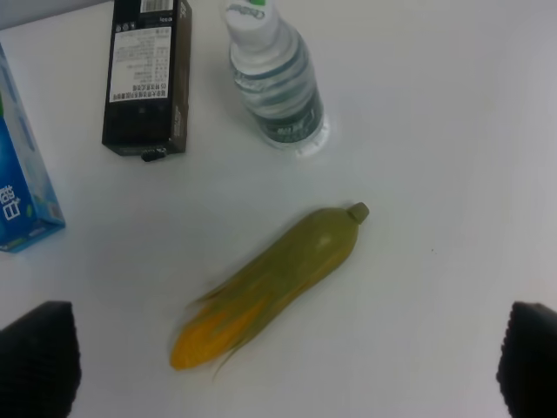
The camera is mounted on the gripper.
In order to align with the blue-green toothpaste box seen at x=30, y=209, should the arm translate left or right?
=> left
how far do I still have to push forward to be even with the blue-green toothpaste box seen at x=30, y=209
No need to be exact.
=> 0.33 metres
